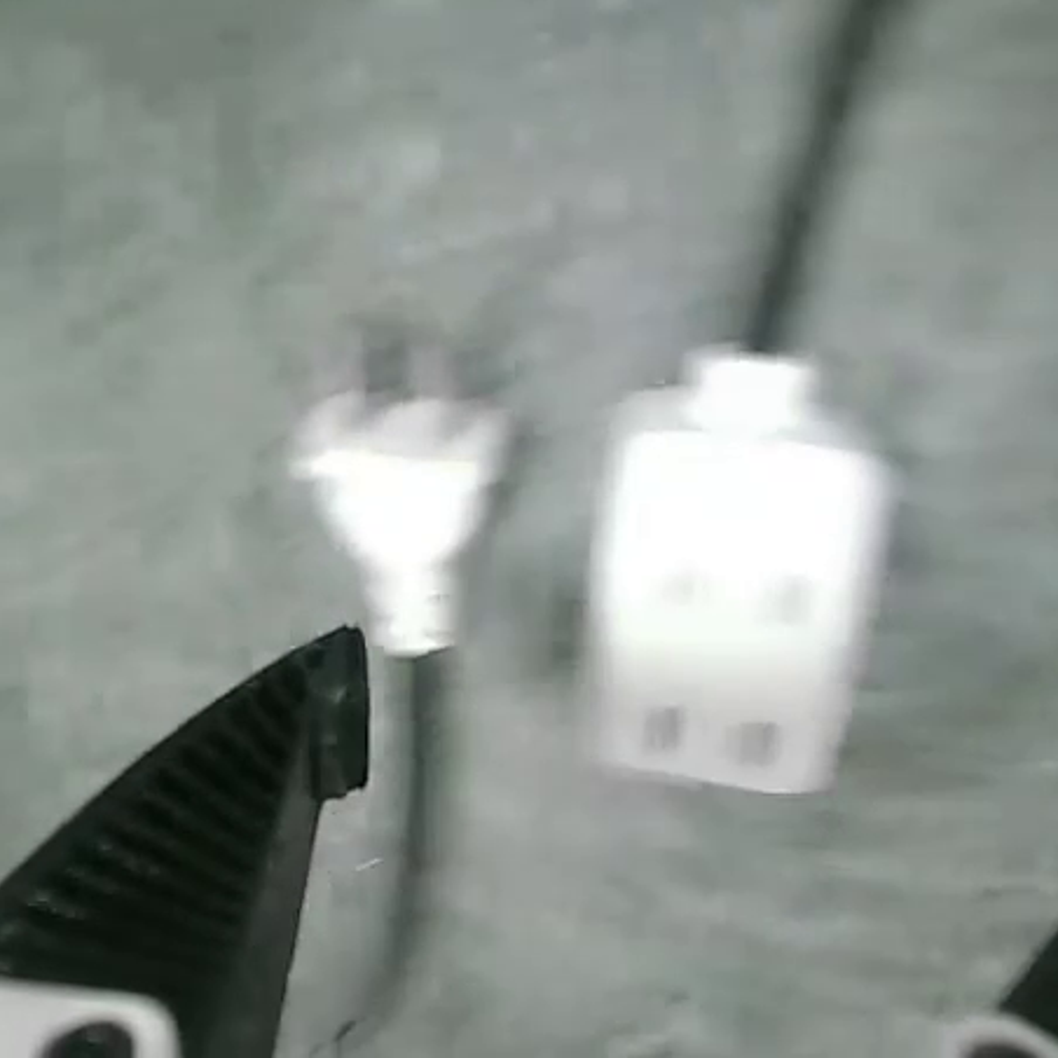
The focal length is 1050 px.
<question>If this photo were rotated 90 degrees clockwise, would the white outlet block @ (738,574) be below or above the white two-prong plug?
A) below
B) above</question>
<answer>A</answer>
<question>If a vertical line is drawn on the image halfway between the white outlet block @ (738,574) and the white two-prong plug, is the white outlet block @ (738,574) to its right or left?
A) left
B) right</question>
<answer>B</answer>
